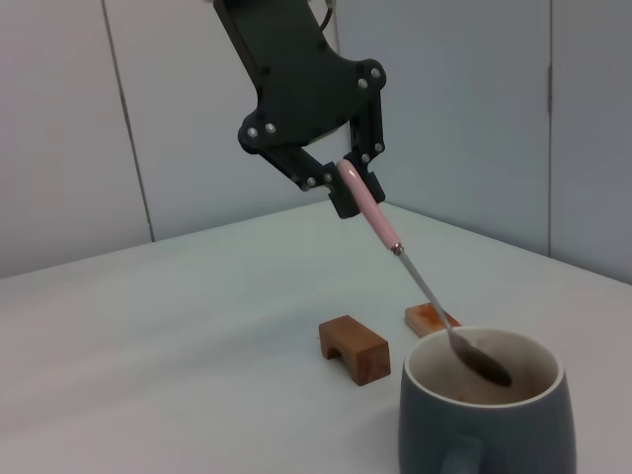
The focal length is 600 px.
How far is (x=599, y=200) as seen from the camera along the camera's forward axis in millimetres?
581

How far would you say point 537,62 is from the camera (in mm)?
600

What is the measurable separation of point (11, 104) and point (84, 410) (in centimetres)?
47.4

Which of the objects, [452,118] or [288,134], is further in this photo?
[452,118]

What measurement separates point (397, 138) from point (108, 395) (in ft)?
1.761

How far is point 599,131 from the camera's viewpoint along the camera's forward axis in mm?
559

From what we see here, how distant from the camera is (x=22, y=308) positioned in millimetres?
675

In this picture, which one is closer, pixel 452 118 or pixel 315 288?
pixel 315 288

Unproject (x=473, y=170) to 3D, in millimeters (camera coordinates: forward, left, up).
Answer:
(730, -183, 83)

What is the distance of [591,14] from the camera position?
0.532 metres

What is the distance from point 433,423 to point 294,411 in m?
0.184

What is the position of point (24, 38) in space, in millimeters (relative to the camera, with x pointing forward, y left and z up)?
(752, 372, 249)

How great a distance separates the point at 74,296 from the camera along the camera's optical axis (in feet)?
2.269

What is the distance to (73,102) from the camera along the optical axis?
79.4 cm

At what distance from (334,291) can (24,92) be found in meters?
0.480

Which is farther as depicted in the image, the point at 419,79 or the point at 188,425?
the point at 419,79

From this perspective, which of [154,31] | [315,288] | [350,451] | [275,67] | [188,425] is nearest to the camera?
[275,67]

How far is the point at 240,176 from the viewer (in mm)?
919

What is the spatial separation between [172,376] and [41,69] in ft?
1.593

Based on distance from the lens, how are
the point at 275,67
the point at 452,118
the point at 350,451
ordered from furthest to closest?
the point at 452,118
the point at 350,451
the point at 275,67

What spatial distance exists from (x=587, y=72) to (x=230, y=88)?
0.502 m

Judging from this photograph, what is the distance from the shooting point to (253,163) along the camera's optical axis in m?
0.922

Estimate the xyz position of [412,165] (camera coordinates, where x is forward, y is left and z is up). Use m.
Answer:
(0.841, -0.126, 0.102)
